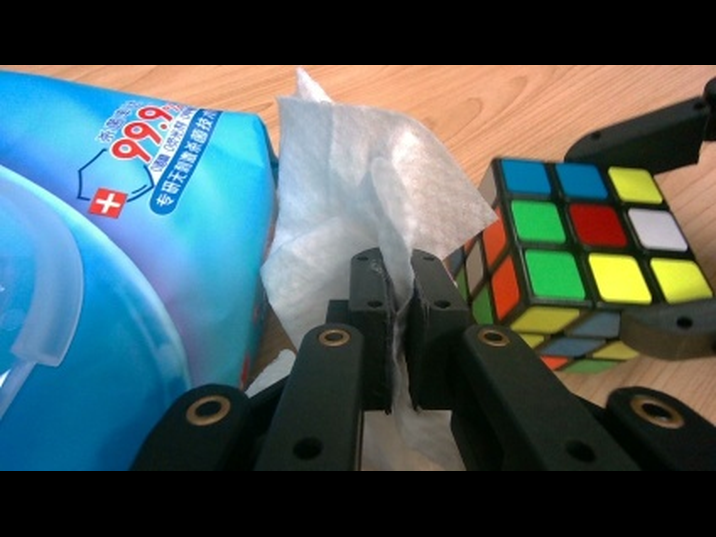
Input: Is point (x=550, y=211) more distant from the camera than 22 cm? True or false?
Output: false
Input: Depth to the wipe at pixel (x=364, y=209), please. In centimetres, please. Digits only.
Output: 8.9
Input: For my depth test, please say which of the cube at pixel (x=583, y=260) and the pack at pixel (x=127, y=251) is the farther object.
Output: cube
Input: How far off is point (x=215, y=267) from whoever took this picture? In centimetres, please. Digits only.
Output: 8.9
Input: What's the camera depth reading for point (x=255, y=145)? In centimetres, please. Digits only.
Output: 10.3
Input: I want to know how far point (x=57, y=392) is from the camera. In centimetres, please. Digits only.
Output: 6.6
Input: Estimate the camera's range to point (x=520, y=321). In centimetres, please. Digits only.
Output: 10.4
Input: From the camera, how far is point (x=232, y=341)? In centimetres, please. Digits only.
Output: 9.1
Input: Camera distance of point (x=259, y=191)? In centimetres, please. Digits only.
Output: 10.4
